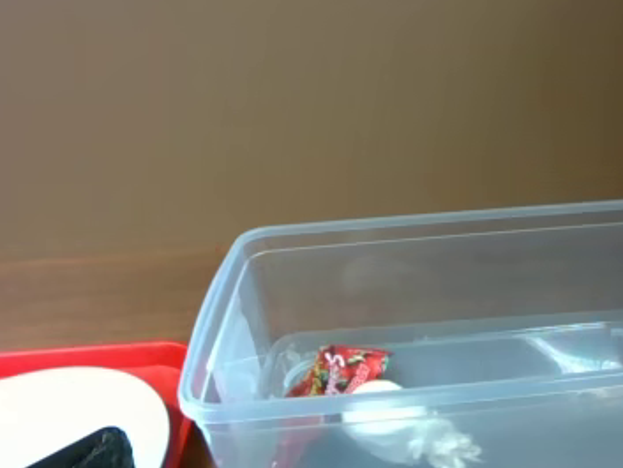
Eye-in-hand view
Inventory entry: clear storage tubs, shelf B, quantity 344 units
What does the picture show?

A clear plastic container with a red wrapper and a whitish item inside, next to a red tray holding something white and round.

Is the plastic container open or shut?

Open at the top

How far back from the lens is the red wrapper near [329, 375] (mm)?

385

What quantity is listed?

The listed quantity is 344 units.

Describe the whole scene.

A large see-through plastic container sits on the right, with a shiny red packet and a whitish, crinkly item inside. To the left is a red tray with a white, rounded object on it, and a dark gripper tip pokes in at the bottom edge. The background is a plain brown surface.

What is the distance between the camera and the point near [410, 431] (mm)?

236

